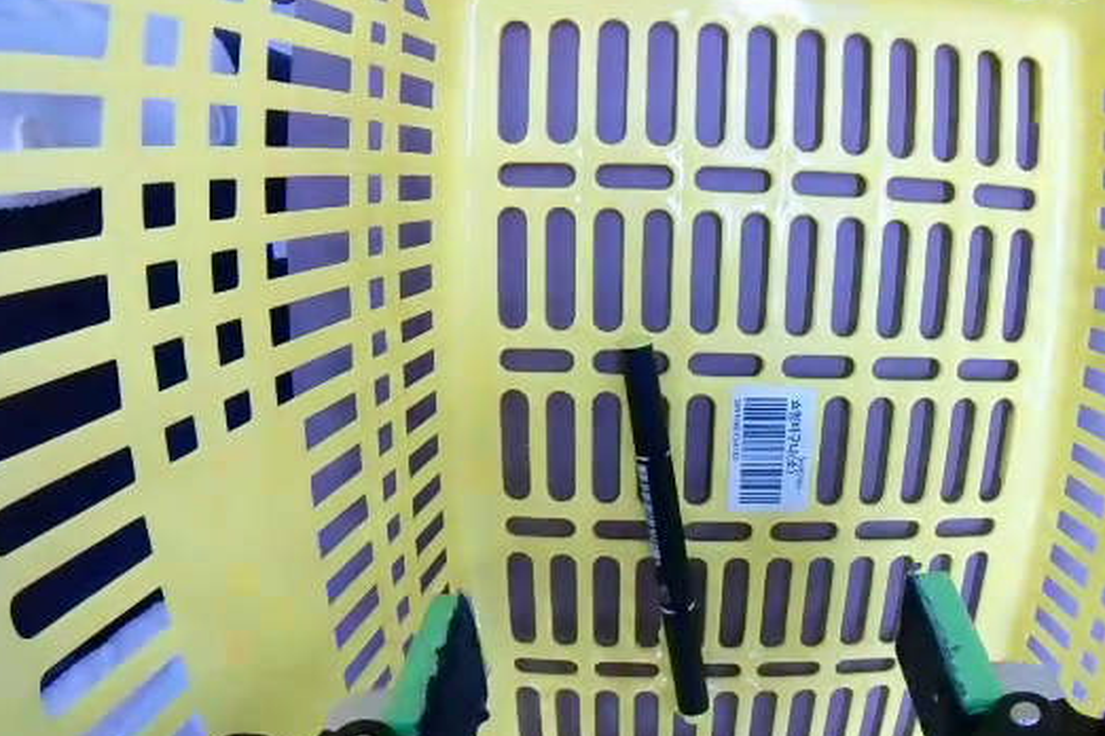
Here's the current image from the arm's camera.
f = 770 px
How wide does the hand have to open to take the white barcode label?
I'd say 1.0 inches.
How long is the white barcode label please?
1.5 inches.
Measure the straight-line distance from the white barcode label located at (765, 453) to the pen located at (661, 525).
Roughly 1.5 inches in a straight line.
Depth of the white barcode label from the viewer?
9.0 inches.
